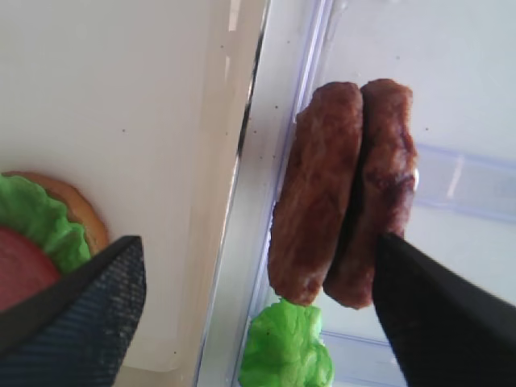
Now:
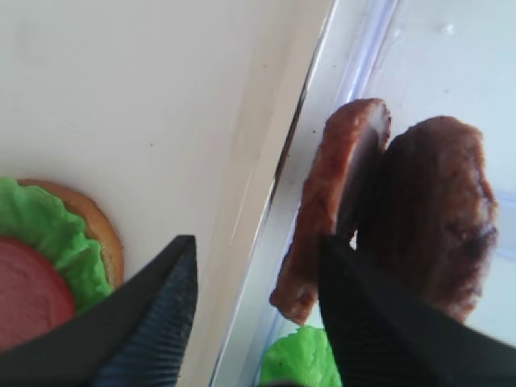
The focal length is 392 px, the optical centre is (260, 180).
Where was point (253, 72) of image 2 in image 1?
[211, 54]
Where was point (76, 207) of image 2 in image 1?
[58, 194]
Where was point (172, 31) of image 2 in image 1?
[131, 20]
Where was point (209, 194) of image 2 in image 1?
[182, 175]
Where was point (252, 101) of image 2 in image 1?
[213, 82]
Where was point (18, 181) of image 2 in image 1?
[4, 173]
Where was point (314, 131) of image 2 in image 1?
[276, 107]
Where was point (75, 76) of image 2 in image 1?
[46, 71]
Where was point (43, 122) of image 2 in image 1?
[22, 116]
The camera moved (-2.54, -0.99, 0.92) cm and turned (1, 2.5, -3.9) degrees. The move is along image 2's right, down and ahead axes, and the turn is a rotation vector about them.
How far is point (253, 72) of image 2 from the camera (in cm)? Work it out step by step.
Same point in image 1: (211, 54)
Lens distortion: small
Without the rotation = (211, 54) rotated by (-1, -2.5, 3.9) degrees = (202, 57)
Parallax in x = 202 − 253 = -51 px
Pixels from centre = 202 − 260 = -58 px
Depth = (focal length × move right − pixels from centre × move ahead) ÷ parallax = (392 × (-2.54) − (-58) × 0.92) ÷ (-51) = (-995.68 − (-53.36)) ÷ (-51) = -942.32 ÷ (-51) = 18.5 cm
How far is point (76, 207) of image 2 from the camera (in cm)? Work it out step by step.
Same point in image 1: (58, 194)
Lens distortion: small
Without the rotation = (58, 194) rotated by (-1, -2.5, 3.9) degrees = (35, 187)
Parallax in x = 35 − 76 = -41 px
Pixels from centre = 35 − 260 = -225 px
Depth = (focal length × move right − pixels from centre × move ahead) ÷ parallax = (392 × (-2.54) − (-225) × 0.92) ÷ (-41) = (-995.68 − (-207)) ÷ (-41) = -788.68 ÷ (-41) = 19.2 cm
